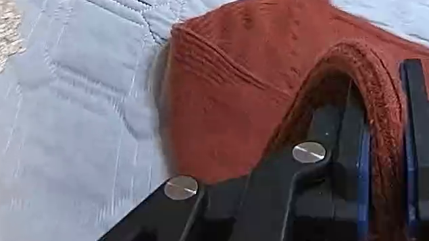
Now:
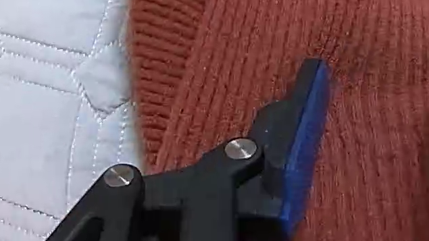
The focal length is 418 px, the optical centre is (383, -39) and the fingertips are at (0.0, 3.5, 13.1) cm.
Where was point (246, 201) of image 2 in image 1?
[308, 206]
